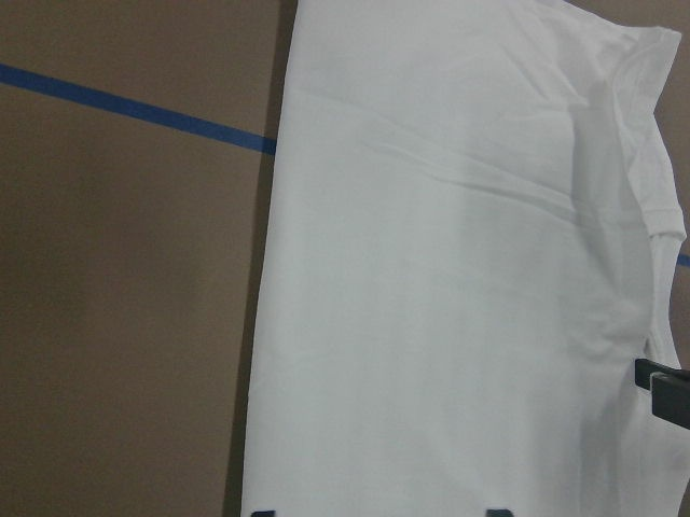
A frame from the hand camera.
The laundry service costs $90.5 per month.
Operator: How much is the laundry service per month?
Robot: The laundry service costs $90.5 per month.
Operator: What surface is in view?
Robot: It is a flat, plain brown surface.
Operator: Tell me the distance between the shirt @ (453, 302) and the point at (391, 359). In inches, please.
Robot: 2.4 inches
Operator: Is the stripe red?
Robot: No, the stripe is blue.
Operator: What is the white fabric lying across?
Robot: The white fabric is lying across a brown surface with a line on it.
